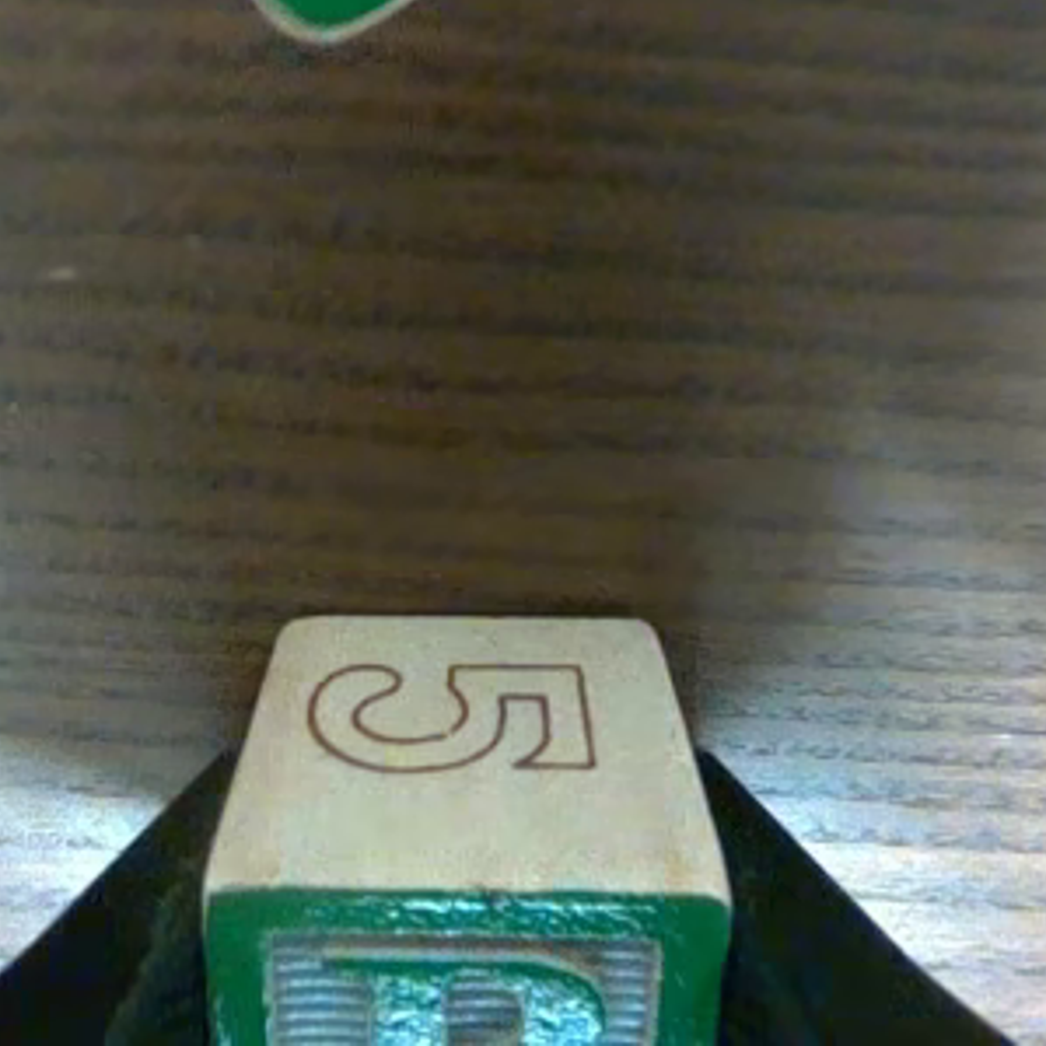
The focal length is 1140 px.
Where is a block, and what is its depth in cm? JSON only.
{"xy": [467, 883], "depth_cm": 6.6}
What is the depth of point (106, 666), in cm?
9.3
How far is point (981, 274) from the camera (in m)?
0.084
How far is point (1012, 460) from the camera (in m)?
0.089
